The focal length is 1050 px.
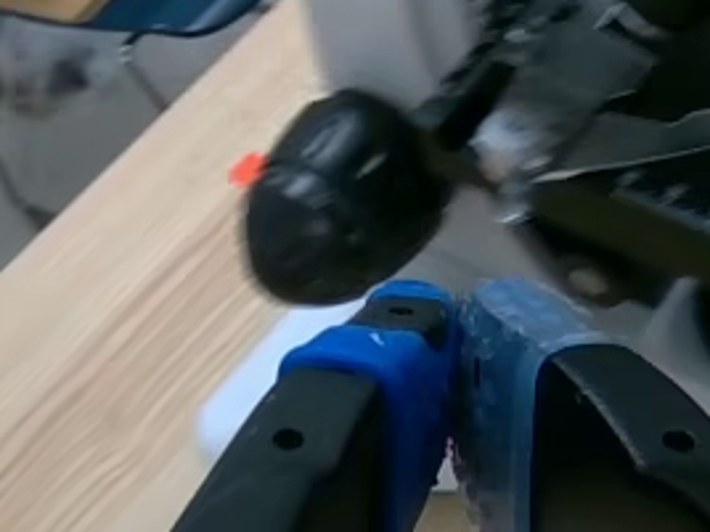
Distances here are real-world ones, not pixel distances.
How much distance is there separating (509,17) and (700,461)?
0.618 ft

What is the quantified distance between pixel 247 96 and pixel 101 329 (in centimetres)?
15.2

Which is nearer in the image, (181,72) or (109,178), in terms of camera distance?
(109,178)

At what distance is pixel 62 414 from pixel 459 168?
27.3 cm

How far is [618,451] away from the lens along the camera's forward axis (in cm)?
9.1

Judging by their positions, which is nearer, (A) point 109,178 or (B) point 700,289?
(B) point 700,289

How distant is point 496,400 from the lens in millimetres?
120

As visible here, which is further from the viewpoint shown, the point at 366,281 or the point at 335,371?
the point at 366,281

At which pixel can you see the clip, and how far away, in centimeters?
(674, 138), 21.7 centimeters

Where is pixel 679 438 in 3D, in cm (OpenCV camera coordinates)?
(2.9, 1.6, 9.2)

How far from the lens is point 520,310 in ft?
0.40

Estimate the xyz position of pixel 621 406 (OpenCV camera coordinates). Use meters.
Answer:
(0.025, 0.013, 0.096)

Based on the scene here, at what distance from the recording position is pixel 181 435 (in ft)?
1.41

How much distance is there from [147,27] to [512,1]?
2.973 ft

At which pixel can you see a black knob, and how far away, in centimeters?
[332, 197], 29.1 centimeters

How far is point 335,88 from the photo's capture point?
0.31 m

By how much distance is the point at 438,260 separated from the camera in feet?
1.14

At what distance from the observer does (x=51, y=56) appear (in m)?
1.80

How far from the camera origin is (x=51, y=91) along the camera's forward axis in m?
1.78
